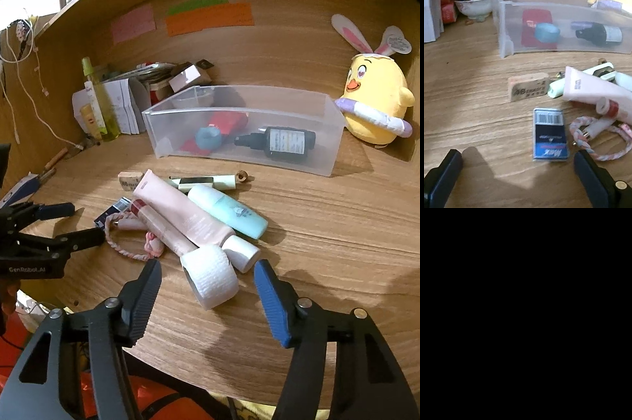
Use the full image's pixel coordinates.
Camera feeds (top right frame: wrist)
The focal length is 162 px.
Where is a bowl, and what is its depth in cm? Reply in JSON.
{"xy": [475, 5], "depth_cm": 27.1}
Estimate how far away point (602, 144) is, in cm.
13.0
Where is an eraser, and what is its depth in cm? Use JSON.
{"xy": [528, 90], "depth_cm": 15.4}
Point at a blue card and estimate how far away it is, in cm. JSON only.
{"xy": [550, 136], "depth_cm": 12.7}
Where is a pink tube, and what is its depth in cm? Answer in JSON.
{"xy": [597, 94], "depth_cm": 13.7}
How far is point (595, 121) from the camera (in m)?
0.13
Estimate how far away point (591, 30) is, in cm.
20.2
